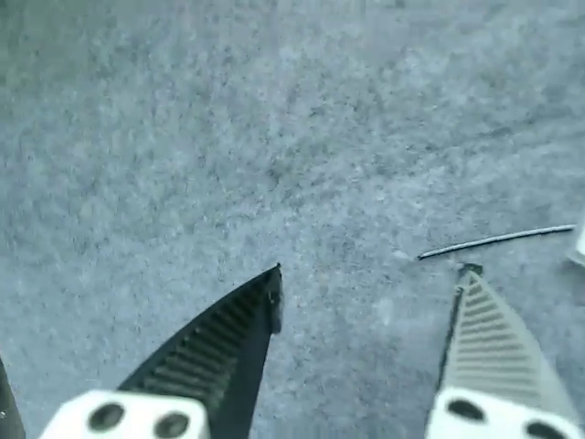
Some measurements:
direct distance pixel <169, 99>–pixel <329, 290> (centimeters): 11
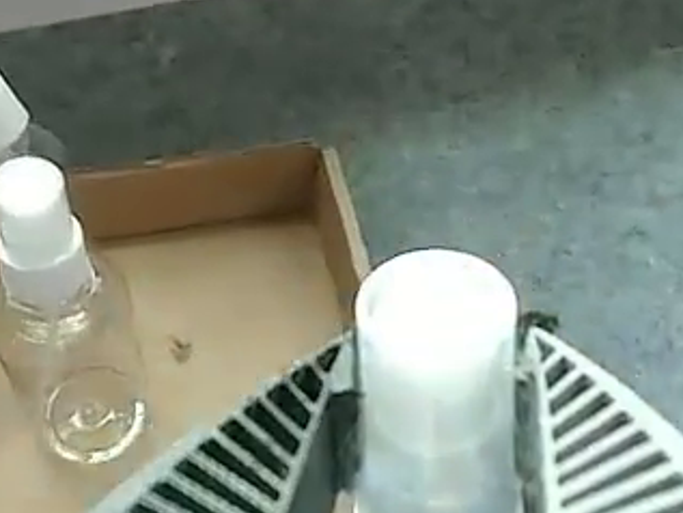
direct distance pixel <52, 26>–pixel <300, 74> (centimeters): 12
